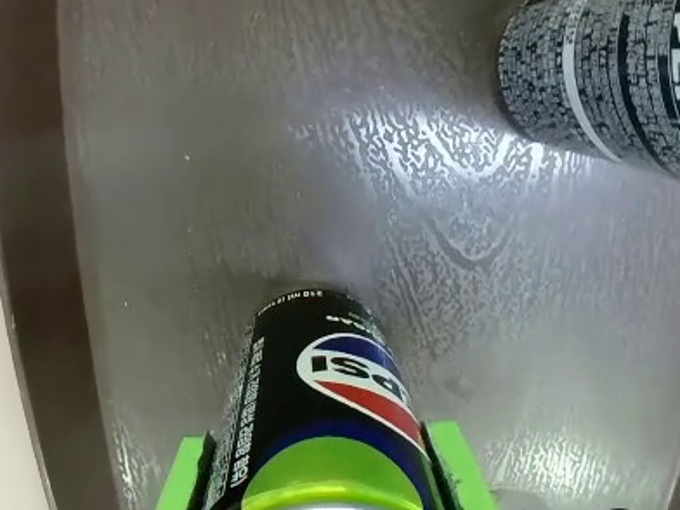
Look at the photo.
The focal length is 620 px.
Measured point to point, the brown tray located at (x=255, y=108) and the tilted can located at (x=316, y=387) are 96 millimeters apart.
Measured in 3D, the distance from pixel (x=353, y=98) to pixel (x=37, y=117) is 99 millimeters.
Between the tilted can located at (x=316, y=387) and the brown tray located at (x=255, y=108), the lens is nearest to the tilted can.
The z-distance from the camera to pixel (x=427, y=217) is 205 millimeters.
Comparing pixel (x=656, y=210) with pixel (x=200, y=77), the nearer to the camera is pixel (x=200, y=77).
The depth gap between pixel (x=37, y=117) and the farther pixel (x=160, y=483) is 49 millimeters.
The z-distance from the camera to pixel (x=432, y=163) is 201 millimeters.
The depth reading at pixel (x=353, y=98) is 192 millimeters.
